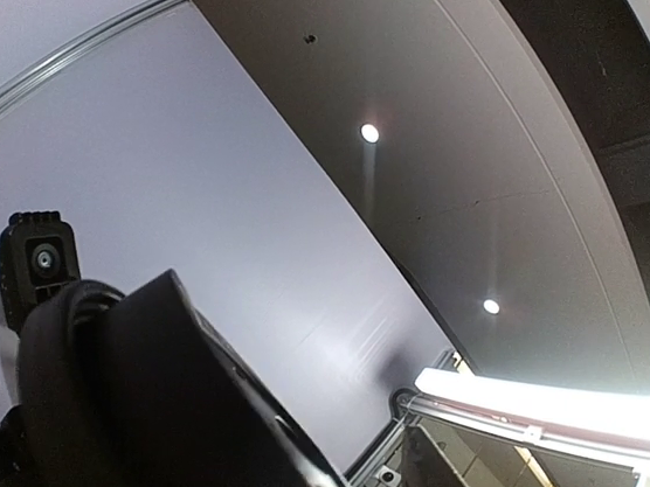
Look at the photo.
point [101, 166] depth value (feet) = 2
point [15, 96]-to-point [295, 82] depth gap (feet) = 6
